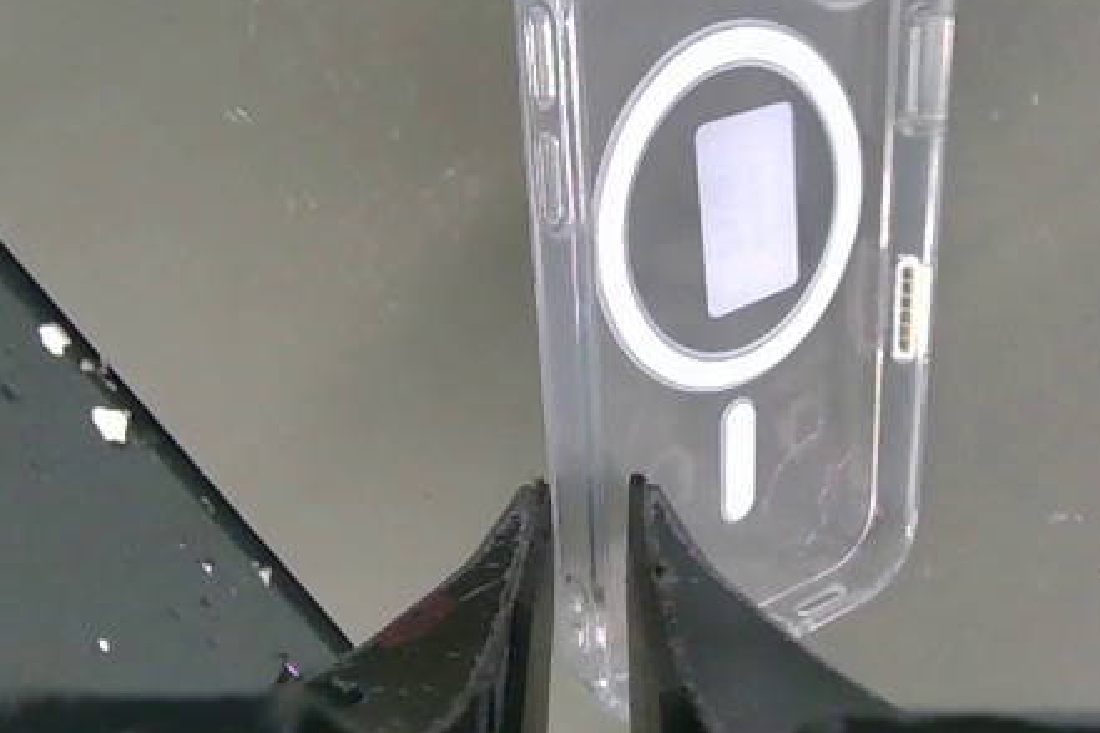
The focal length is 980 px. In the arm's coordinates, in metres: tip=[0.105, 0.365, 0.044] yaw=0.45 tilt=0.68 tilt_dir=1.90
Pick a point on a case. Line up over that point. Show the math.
Case: pixel (737, 113)
Going straight down, the gripper lands at: (581, 456)
Offset right in the image ~ 0.026 m
Offset up in the image ~ 0.060 m
Image right, in the arm's axes = (cos(yaw), sin(yaw)) = (cos(0.45), sin(0.45)) = (0.900, 0.435)
Image up, in the arm's axes = (-sin(yaw), cos(yaw)) = (-0.435, 0.900)
Move = offset right * image right + offset up * image up = 0.026 * (0.900, 0.435) + 0.060 * (-0.435, 0.900) = (-0.003, 0.065) m
New position = tip + move = (0.105, 0.365) + (-0.003, 0.065) = (0.102, 0.430) m
Distance to move = sqrt((-0.003)**2 + 0.065**2) = 0.065 m
Lined up to begin with (within 0.02 m)? 0.065 >= 0.02, so no
